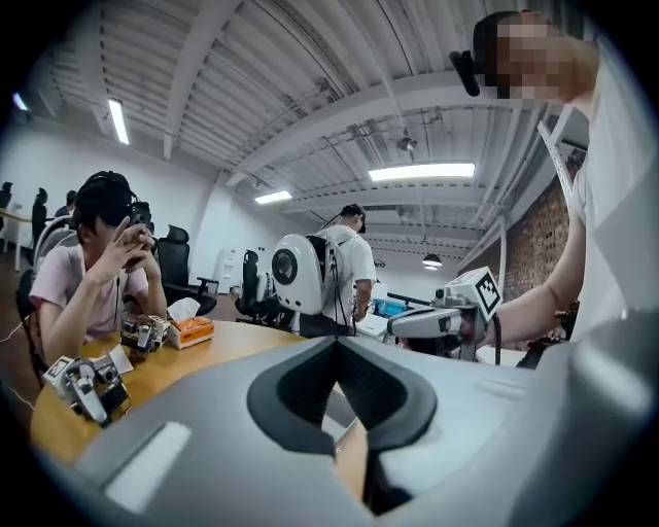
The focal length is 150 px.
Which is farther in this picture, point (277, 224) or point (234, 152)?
point (277, 224)

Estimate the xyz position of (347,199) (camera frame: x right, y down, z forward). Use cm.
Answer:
(37.7, -143.3, 339.5)

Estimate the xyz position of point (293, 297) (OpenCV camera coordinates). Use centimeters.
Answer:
(-18.5, 18.2, 75.5)

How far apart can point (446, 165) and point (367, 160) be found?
1.40 metres

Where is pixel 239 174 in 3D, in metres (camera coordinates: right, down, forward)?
(-1.860, -1.777, 2.647)

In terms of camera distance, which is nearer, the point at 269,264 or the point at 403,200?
the point at 403,200

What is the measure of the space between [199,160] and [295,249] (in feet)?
13.23

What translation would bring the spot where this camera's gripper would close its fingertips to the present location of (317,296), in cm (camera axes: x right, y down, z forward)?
(-7.2, 11.7, 62.7)

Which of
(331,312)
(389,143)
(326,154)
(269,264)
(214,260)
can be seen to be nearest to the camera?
(331,312)

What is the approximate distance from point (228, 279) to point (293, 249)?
3415 millimetres

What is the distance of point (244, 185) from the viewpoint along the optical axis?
3.53m

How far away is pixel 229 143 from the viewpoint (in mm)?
2171

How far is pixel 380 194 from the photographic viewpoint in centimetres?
299.7

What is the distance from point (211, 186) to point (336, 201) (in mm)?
3009

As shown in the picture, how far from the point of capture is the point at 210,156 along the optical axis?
98.12 inches

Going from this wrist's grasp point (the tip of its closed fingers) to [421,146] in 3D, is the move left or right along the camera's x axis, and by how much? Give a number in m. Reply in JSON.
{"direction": "right", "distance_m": 1.282}

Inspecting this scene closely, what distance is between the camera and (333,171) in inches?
110.69

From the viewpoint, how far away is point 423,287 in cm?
422.6

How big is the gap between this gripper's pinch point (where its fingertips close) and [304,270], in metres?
0.62

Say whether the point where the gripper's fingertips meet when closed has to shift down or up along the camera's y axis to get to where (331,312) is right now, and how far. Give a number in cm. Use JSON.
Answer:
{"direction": "down", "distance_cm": 24.4}

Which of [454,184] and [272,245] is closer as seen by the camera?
[454,184]

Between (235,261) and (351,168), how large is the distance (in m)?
3.29

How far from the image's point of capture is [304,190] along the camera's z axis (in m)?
3.74

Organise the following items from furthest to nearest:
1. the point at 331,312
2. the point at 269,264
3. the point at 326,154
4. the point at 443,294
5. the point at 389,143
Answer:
the point at 269,264 → the point at 326,154 → the point at 389,143 → the point at 331,312 → the point at 443,294

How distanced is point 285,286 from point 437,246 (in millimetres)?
5026

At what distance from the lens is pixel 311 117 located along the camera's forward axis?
1476 millimetres

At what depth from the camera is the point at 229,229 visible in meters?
3.34
